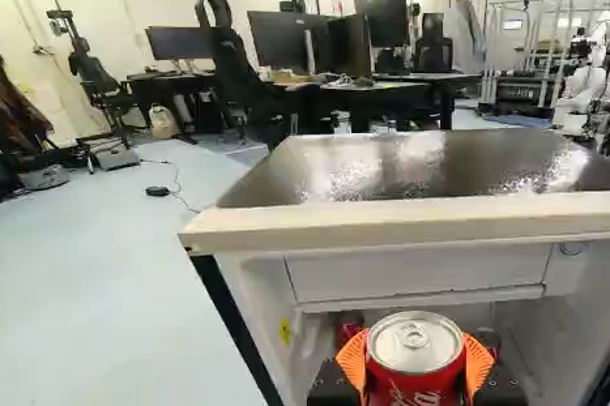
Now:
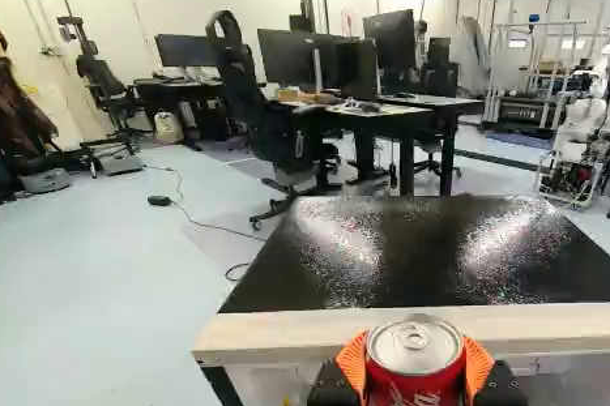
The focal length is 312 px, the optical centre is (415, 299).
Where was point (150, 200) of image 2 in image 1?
[148, 191]
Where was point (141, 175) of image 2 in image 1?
[138, 169]
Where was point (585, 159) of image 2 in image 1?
[586, 132]
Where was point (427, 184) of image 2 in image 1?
hidden
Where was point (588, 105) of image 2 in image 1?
[587, 73]
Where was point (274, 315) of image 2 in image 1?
[265, 207]
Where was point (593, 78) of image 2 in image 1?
[591, 45]
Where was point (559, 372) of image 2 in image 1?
[568, 292]
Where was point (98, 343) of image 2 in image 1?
[102, 326]
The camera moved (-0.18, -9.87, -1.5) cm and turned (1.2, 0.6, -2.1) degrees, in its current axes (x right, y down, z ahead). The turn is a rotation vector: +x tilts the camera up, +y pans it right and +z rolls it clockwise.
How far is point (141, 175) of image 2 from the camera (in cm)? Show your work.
Match in image 1: (138, 169)
Lens distortion: too large to triangulate
Estimated depth ≈ 321.3 cm
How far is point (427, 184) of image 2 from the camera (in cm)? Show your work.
Match in image 1: hidden, so can't triangulate
Estimated depth ≈ 319.7 cm
